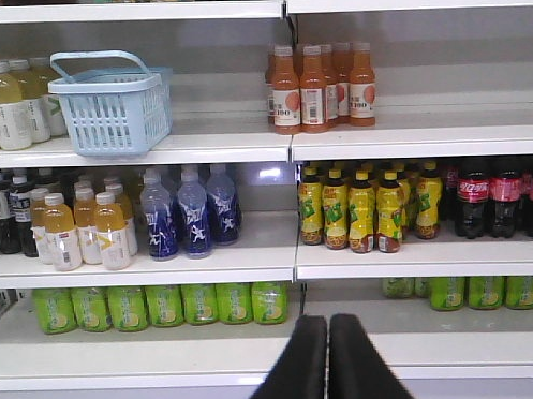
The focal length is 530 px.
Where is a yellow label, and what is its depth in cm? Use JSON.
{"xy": [361, 197], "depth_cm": 127.0}
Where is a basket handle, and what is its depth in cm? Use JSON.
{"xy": [123, 55], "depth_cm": 103.9}
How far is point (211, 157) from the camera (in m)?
1.17
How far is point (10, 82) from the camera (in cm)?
114.3
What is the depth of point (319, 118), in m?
1.25
